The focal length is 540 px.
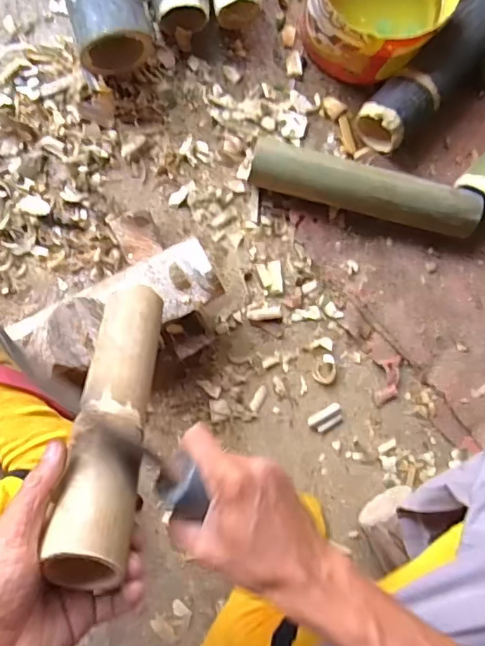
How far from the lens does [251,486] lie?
1.162ft

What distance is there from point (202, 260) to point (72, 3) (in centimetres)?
29.0

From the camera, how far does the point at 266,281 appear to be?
0.609 m

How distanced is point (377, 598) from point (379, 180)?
15.63 inches

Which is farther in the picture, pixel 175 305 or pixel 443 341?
pixel 443 341

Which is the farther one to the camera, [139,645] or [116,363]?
[139,645]

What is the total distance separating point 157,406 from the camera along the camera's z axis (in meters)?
0.584

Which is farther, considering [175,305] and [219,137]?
[219,137]

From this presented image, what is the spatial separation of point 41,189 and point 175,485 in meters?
0.373

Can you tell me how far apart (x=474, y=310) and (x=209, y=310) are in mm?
301

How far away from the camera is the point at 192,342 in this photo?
0.557 m

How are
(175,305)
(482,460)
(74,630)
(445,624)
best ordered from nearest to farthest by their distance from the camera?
(74,630) < (445,624) < (482,460) < (175,305)

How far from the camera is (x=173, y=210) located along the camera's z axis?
59.8 centimetres

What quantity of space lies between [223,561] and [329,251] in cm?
37.2

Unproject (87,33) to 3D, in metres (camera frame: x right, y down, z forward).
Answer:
(-0.153, -0.286, 0.511)

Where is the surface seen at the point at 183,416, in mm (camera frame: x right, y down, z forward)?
(-64, 100, 587)

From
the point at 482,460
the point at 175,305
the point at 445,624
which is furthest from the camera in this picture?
the point at 175,305

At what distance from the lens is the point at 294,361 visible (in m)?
0.612

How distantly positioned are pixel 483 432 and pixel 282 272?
0.288 m

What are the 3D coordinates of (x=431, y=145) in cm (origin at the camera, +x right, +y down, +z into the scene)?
(22.2, -20.9, 64.0)

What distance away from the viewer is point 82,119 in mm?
578

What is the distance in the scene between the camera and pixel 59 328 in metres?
0.512

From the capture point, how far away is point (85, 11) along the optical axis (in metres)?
0.509
